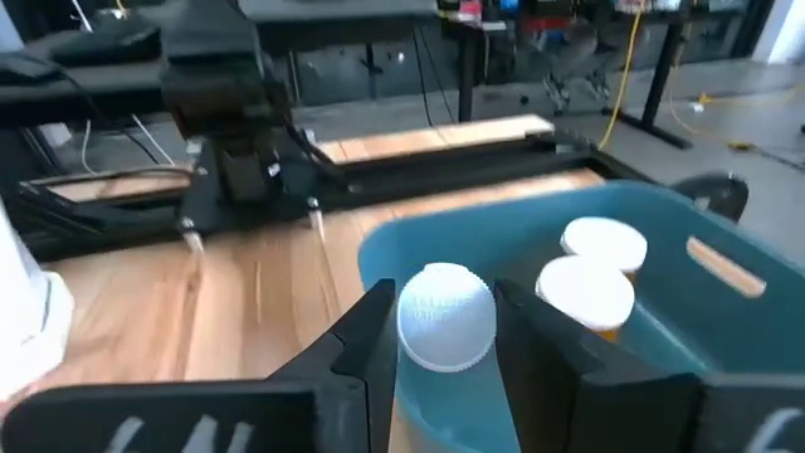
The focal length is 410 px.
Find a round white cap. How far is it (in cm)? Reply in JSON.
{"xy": [445, 303], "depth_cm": 10.0}
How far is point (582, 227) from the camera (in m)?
0.248
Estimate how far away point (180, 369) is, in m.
0.253
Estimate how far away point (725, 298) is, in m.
0.228
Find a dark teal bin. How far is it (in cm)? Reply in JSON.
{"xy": [702, 331], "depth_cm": 24.1}
